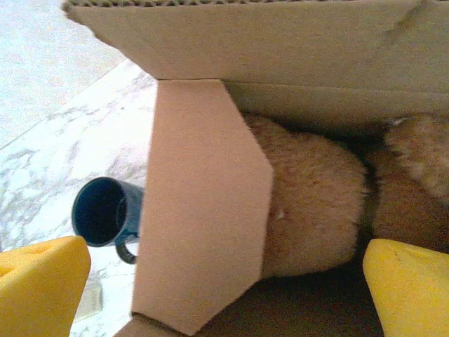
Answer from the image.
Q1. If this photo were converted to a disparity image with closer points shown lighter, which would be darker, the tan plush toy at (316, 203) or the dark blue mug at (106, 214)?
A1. The dark blue mug.

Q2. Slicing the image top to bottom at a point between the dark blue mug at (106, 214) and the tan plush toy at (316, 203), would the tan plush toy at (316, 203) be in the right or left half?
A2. Right.

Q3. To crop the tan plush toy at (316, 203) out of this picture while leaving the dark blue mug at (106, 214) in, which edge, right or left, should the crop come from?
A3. Right.

